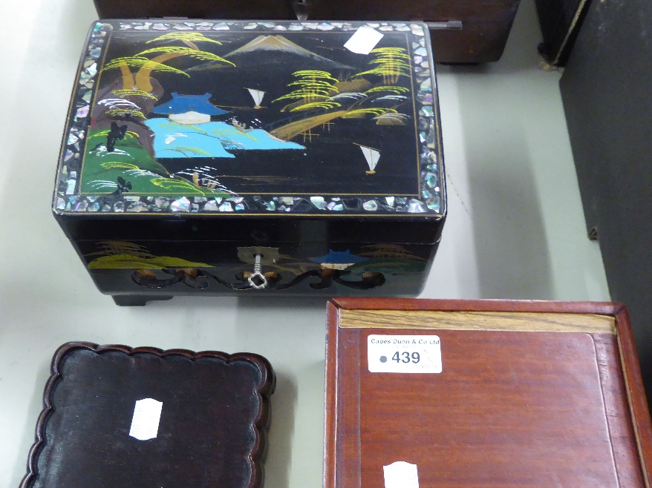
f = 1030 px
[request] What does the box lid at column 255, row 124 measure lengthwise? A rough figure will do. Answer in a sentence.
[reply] The longest side of the box lid at column 255, row 124 is approximately 0.23 meters.
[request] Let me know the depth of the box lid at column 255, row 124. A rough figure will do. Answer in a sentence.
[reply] The box lid at column 255, row 124 lies at roughly 0.64 meters from the camera.
